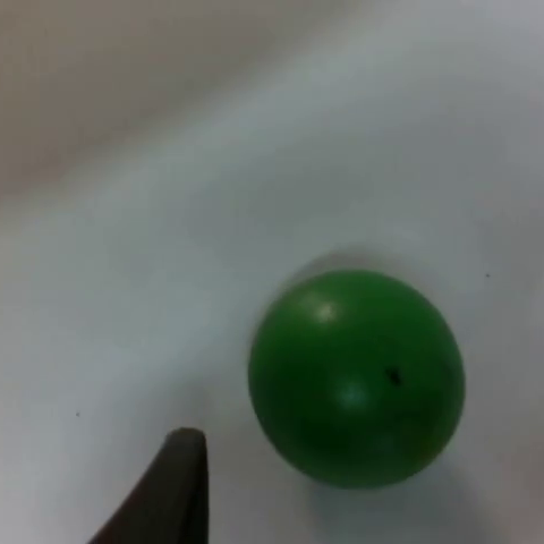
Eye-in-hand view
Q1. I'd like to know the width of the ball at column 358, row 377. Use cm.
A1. 4.1cm.

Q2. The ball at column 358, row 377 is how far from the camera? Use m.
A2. 0.123m.

